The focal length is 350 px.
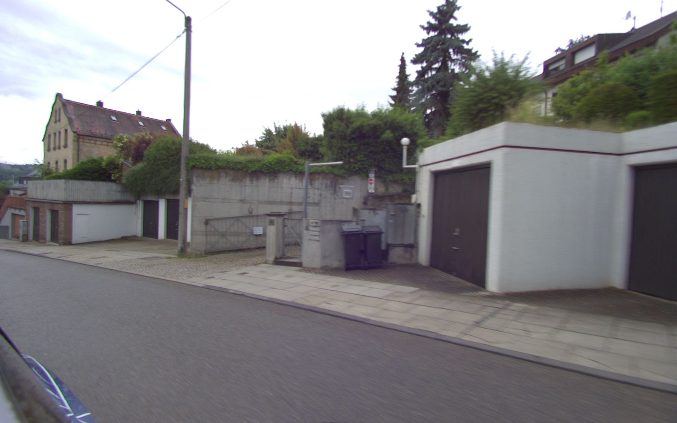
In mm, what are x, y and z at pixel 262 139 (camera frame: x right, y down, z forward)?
(-6535, -6389, 32644)

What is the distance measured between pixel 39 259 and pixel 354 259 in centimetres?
1224

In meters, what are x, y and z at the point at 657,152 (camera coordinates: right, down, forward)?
(5.29, -0.92, 5.75)

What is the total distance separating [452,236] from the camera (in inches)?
303

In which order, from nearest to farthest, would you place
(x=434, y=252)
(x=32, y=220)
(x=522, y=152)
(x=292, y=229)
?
1. (x=522, y=152)
2. (x=434, y=252)
3. (x=292, y=229)
4. (x=32, y=220)

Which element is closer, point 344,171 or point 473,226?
point 473,226

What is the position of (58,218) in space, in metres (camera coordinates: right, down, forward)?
(-17.08, 0.50, 21.83)

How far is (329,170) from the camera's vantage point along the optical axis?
12855 mm

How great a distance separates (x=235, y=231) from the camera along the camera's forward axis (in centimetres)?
1239

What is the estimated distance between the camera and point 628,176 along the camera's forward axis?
243 inches

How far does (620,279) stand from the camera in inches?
247

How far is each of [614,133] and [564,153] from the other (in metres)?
1.07

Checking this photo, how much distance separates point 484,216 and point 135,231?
23411mm

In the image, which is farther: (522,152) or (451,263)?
(451,263)

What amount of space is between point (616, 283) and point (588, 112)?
5.00m

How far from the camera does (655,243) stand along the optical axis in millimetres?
5837

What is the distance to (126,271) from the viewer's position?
9.10m

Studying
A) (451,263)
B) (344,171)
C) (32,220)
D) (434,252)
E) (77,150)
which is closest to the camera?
(451,263)

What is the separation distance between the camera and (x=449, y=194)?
25.8 ft

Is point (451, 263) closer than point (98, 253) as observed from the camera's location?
Yes

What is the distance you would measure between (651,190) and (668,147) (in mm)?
744

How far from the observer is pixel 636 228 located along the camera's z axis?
6127mm

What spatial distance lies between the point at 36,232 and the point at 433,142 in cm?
2848
